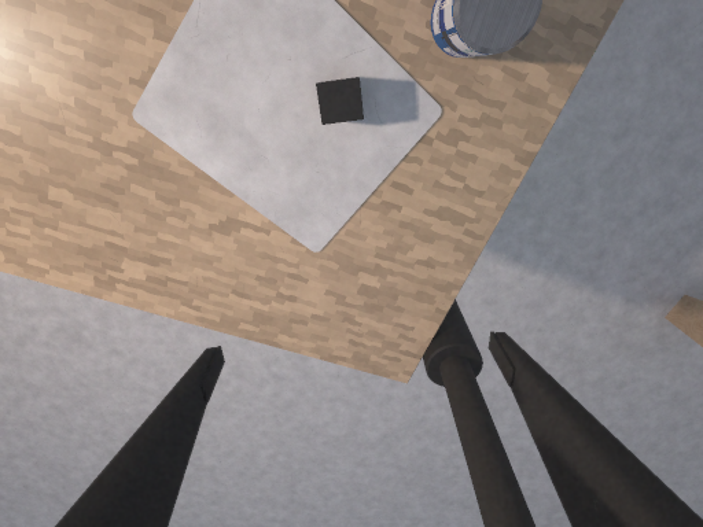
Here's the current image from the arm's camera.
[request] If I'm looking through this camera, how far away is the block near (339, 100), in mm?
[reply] ~403 mm
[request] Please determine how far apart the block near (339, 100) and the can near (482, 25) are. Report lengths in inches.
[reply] ~5.9 in
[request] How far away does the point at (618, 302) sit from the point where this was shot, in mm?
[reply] ~1614 mm
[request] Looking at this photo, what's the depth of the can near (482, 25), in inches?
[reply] ~12.7 in
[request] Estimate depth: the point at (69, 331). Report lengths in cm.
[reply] ~167.2 cm
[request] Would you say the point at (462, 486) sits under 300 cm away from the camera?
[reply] Yes
